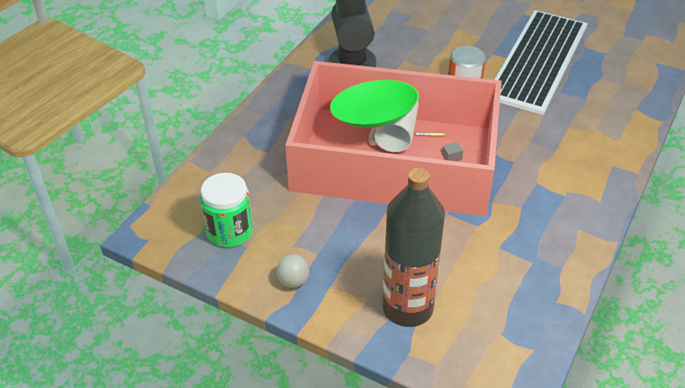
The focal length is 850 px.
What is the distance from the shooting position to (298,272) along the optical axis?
143.6cm

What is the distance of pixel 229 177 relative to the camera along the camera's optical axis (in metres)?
1.50

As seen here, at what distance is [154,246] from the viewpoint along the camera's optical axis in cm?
154.0

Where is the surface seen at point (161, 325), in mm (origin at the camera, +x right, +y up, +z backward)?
(-480, -348, -2242)

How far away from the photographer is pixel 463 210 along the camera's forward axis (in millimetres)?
1589

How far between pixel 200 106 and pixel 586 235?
166.0 cm

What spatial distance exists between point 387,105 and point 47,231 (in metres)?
1.28

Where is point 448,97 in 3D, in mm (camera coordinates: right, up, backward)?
(216, 196, -1722)

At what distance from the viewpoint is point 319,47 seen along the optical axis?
196.7cm

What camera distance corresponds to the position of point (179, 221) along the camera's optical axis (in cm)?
158.5

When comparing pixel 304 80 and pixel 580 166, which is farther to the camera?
pixel 304 80

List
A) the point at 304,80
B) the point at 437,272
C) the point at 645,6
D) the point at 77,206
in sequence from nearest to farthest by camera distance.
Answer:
the point at 437,272
the point at 304,80
the point at 645,6
the point at 77,206

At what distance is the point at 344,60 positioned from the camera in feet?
6.07

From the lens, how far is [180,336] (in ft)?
7.27

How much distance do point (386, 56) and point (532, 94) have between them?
346 millimetres

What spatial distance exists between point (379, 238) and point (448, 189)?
15.6cm

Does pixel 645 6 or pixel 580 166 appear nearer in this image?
pixel 580 166
